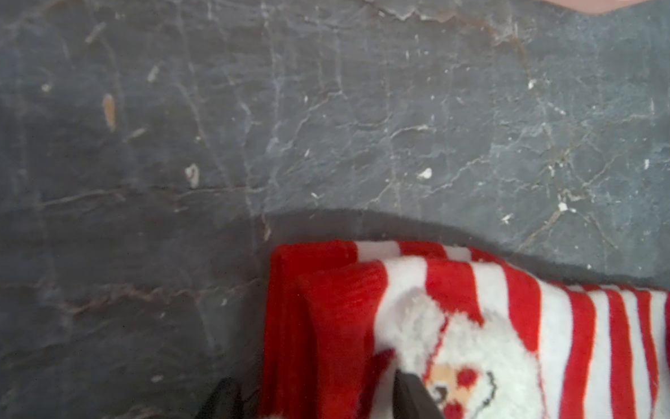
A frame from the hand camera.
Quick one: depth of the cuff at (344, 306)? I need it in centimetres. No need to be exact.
9 centimetres.
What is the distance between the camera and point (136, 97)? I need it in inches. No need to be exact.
3 inches.
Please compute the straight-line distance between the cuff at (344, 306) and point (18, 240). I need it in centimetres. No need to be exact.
7 centimetres.
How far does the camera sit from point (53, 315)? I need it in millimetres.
77 millimetres.
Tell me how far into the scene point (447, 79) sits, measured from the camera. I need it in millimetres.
122 millimetres.
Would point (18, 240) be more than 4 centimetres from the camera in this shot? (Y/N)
Y.
